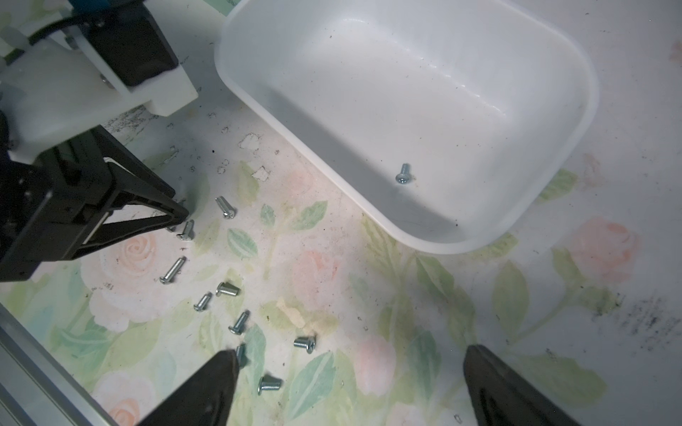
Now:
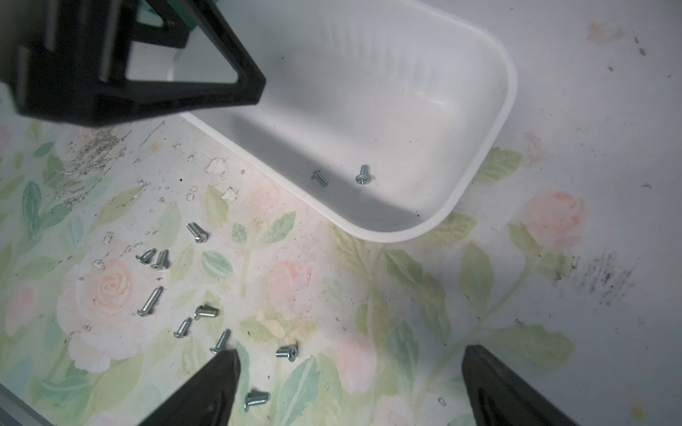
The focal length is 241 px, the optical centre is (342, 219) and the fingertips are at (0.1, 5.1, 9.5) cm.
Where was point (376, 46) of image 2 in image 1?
[435, 38]
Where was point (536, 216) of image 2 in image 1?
[584, 245]
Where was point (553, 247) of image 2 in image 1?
[597, 280]
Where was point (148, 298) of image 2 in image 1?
[171, 266]
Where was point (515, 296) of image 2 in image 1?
[549, 325]
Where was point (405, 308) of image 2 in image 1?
[431, 319]
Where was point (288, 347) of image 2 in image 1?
[307, 338]
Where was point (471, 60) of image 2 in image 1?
[545, 68]
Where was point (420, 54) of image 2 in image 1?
[484, 55]
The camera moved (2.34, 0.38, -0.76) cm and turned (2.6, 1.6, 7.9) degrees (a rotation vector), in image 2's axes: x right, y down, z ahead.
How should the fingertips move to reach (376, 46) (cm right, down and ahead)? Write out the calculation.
In image 1: (435, 38)
Lens distortion: small, but non-square pixels can throw off triangulation
Estimated depth ~ 23.2 cm
Right of the camera ~ 3.3 cm
Down from the camera ~ -15.6 cm
Offset = (right, down, depth) - fingertips = (3.3, -15.6, 23.2) - (0.1, 5.1, 9.5) = (3.2, -20.7, 13.7) cm
Between the fingers? no
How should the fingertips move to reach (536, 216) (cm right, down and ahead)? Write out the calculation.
In image 1: (584, 245)
Lens distortion: small
With the camera's turn undone = (584, 245) rotated by (-2.6, -1.6, -7.9) degrees = (573, 223)
Shift in x = 573 - 536 = 37 px
Pixels from centre = 573 - 342 = 231 px
Depth = (focal length * move right - pixels from centre * move ahead) / shift = (241 * 2.34 - 231 * (-0.76)) / 37 = (563.94 - (-175.56)) / 37 = 739.5 / 37 = 20.0 cm
Right of the camera = (x - centre x) * depth / focal length = (536 - 342) * 20.0 / 241 = 16.1 cm
Down from the camera = (y - centre y) * depth / focal length = (216 - 219) * 20.0 / 241 = -0.2 cm
Offset = (right, down, depth) - fingertips = (16.1, -0.2, 20.0) - (0.1, 5.1, 9.5) = (16.0, -5.3, 10.5) cm
Between the fingers? no
